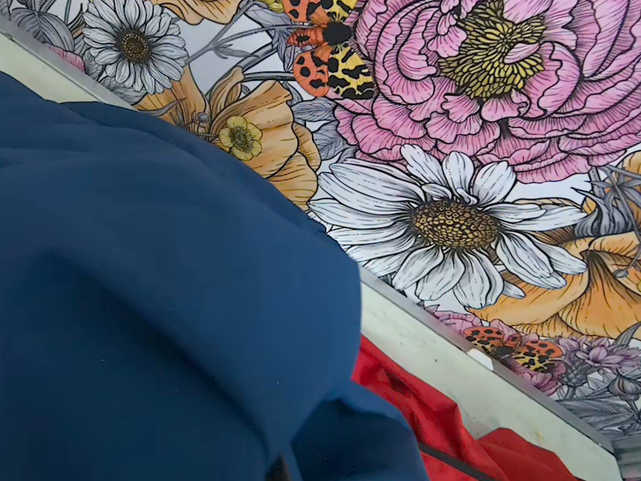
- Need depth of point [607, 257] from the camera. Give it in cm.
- 65.3 cm.
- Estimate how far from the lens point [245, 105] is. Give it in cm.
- 52.9 cm.
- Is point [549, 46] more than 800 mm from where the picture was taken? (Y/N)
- N.
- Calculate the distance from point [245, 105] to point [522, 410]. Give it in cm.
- 58.9 cm.
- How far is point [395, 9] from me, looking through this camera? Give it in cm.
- 43.8 cm.
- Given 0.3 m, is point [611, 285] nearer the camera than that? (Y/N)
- N.
